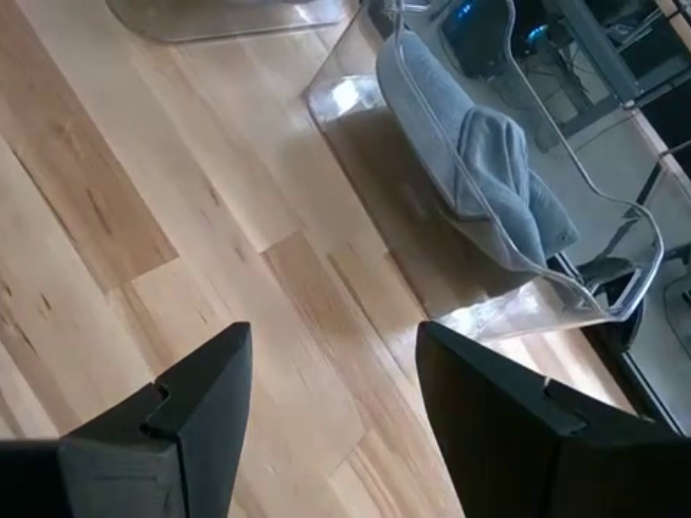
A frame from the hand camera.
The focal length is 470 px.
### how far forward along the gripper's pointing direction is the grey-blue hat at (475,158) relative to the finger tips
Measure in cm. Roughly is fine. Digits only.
20

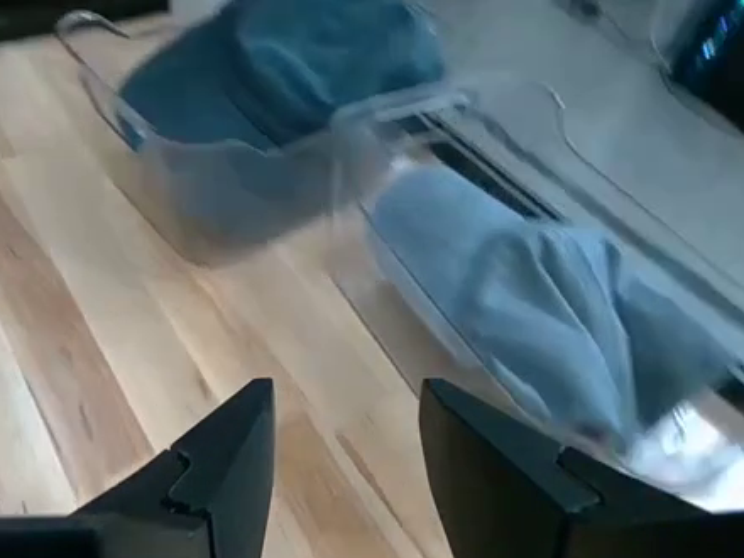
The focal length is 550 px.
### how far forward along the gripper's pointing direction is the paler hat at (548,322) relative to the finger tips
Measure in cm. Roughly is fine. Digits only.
16

